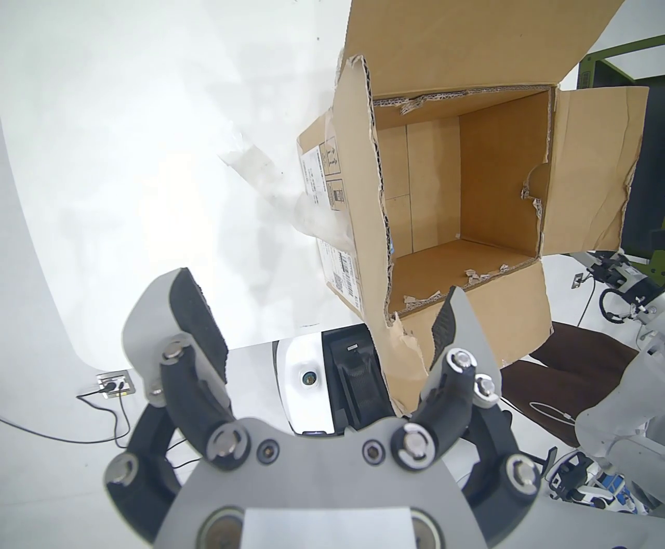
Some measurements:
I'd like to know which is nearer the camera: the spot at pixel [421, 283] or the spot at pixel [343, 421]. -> spot at pixel [421, 283]
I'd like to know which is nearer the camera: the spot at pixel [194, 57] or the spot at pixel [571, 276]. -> spot at pixel [194, 57]
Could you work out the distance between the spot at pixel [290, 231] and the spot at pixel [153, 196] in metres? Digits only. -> 0.193
